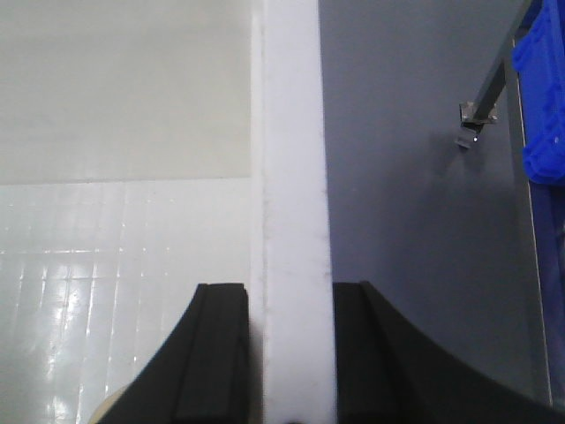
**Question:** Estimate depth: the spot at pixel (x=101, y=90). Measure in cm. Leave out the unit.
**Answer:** 21.8

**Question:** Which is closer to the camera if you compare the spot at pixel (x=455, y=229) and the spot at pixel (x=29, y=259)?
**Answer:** spot at pixel (x=29, y=259)

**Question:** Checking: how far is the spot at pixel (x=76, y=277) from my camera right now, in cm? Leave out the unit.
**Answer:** 30.8

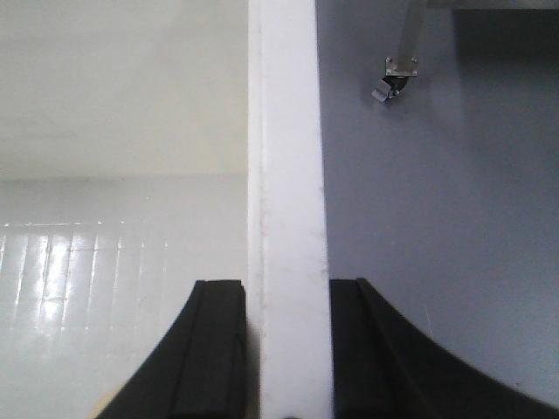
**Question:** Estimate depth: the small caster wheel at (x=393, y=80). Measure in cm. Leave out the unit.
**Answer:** 130.6

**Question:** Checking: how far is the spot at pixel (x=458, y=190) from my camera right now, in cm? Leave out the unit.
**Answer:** 123.3

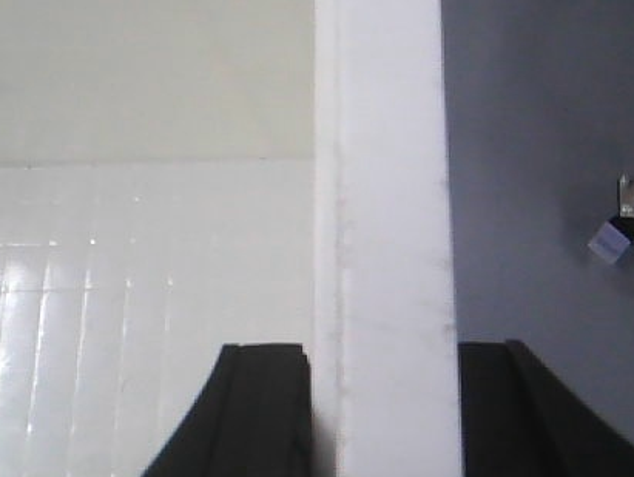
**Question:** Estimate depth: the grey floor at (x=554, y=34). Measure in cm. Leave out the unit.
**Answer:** 134.4

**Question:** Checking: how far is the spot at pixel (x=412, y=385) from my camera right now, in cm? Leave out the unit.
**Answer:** 8.7

